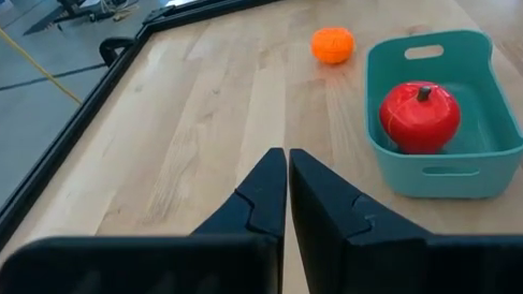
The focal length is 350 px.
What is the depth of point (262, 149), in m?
0.35
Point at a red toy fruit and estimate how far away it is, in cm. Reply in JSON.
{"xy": [420, 108], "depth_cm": 25.7}
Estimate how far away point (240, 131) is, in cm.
38.5
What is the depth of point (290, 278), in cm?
24.3
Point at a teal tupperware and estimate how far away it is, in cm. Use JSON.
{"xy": [467, 172], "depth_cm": 22.3}
